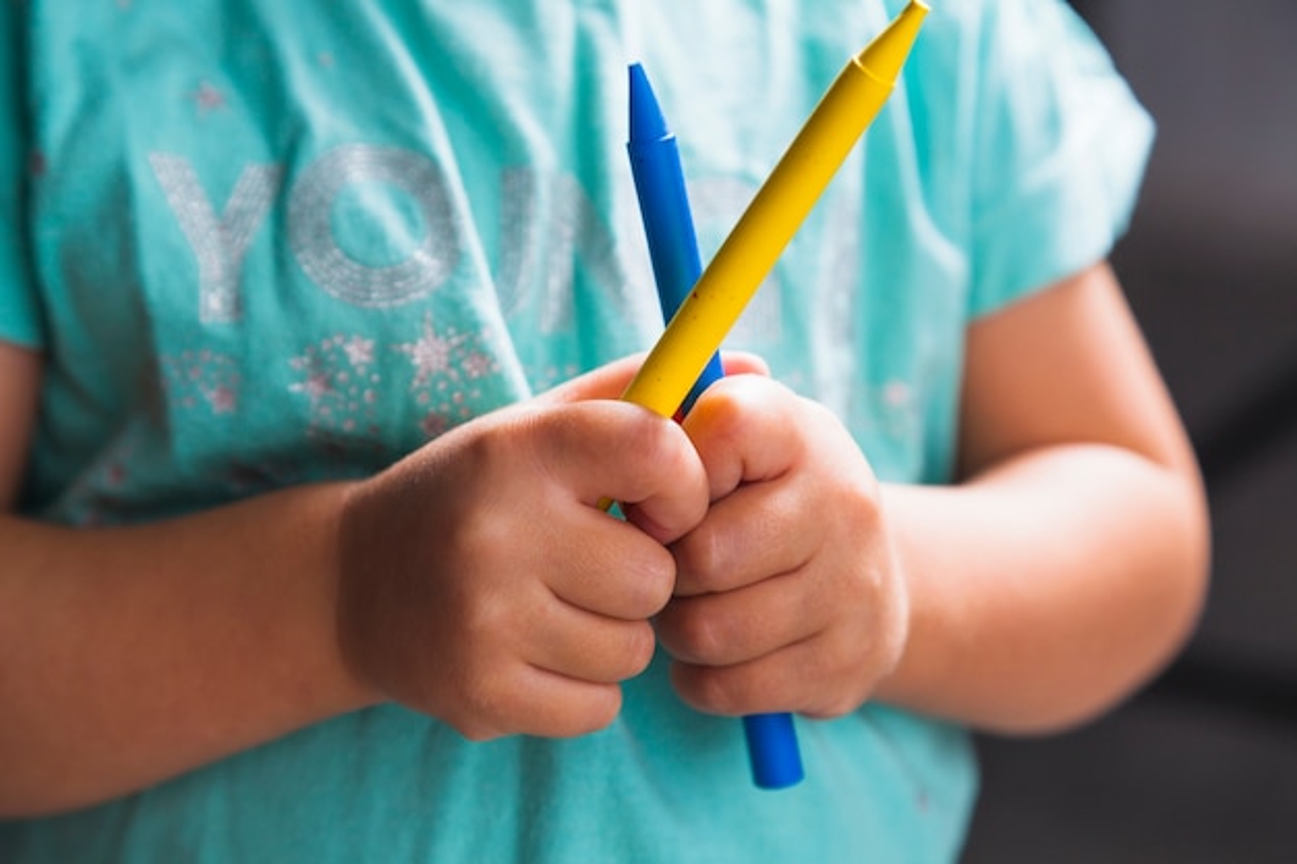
Distance (the surface at 380,655, the blue pen seen at 670,293)	8.7 cm
depth to the blue pen seen at 670,293	39.0 cm
distance from camera to the surface at 380,655	41.6 cm
more remote of the surface at 197,378 and the surface at 1090,413	the surface at 1090,413
lens-to-surface at 237,67 distance	45.6 cm
